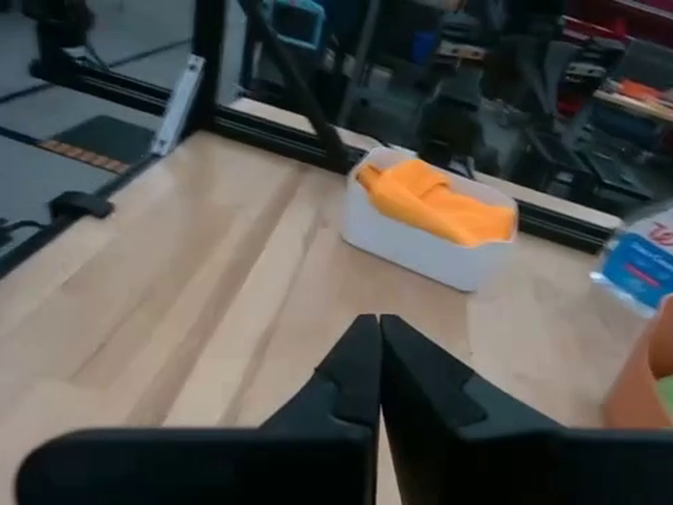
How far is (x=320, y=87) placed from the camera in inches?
105.43

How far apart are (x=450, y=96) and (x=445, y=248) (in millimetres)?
226

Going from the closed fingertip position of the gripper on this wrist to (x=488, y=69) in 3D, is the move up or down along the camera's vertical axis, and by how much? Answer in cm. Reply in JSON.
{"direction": "up", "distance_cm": 19.5}

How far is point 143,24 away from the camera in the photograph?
3.427 meters

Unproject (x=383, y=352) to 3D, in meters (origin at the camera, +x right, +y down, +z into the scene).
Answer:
(0.009, 0.019, 0.087)

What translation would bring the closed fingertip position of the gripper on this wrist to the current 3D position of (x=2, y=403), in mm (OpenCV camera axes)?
(-231, 81, 189)

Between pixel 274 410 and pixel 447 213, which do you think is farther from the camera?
pixel 447 213

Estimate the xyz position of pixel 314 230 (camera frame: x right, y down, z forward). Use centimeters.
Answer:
(-2.6, -2.6, 55.3)

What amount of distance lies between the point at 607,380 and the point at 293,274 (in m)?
0.343

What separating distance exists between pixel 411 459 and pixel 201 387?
0.979ft

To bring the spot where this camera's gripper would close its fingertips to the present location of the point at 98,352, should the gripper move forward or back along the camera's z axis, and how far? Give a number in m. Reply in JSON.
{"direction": "forward", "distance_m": 0.237}

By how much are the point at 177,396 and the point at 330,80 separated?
2.571 meters

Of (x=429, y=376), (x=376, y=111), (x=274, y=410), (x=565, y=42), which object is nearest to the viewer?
(x=429, y=376)

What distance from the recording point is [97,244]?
17.28 inches

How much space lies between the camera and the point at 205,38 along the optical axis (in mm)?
622

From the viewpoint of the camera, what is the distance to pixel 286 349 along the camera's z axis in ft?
1.294

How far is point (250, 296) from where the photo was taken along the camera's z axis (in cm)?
43.4

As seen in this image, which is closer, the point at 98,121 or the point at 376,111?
the point at 98,121

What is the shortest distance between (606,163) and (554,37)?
217.0 cm

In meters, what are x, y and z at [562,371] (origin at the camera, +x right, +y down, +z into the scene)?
(0.231, 0.121, 0.462)

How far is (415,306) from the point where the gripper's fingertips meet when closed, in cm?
38.4

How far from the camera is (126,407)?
0.317 meters

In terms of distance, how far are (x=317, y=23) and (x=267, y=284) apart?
7.231ft

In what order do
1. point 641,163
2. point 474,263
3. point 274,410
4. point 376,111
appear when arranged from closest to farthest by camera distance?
point 274,410, point 474,263, point 376,111, point 641,163

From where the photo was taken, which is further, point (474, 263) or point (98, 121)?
point (98, 121)

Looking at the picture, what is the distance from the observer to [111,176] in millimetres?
539

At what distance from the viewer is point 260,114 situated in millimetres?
799
